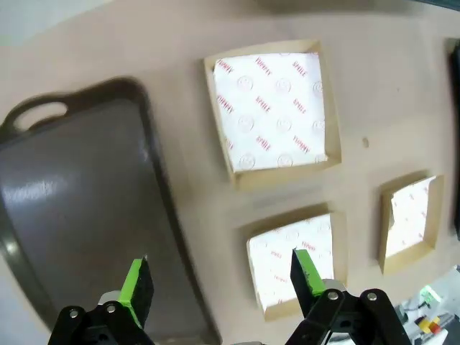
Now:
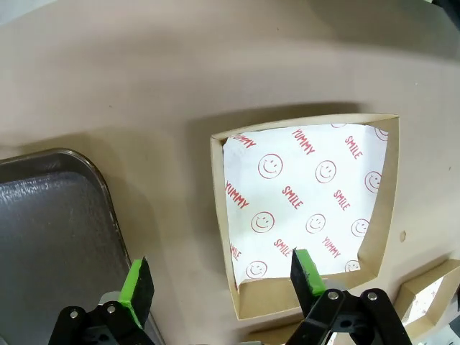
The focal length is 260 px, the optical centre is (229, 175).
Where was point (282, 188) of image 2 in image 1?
[255, 98]
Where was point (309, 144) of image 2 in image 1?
[268, 69]
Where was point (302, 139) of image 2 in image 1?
[263, 65]
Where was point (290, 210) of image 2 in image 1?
[263, 114]
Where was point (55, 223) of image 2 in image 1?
[105, 137]
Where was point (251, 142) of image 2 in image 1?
[230, 68]
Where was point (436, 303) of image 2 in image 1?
[429, 224]
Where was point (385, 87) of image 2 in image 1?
[317, 30]
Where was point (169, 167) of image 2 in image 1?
[182, 88]
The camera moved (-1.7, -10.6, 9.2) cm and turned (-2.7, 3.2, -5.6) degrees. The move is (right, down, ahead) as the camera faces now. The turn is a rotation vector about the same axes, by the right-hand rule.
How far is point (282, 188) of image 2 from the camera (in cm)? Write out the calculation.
Match in image 1: (255, 98)
Lens distortion: small
Without the rotation = (255, 98) rotated by (2.7, -3.2, 5.6) degrees = (249, 87)
Shift in y = 87 − 188 = -101 px
Pixels from centre = 87 − 175 = -88 px
Depth = (focal length × move down − pixels from centre × move ahead) ÷ shift = (260 × (-10.6) − (-88) × 9.2) ÷ (-101) = (-2756 − (-809.6)) ÷ (-101) = -1946.4 ÷ (-101) = 19.3 cm
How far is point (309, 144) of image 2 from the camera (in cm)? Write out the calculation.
Match in image 1: (268, 69)
Lens distortion: too large to triangulate
Depth ≈ 17.7 cm
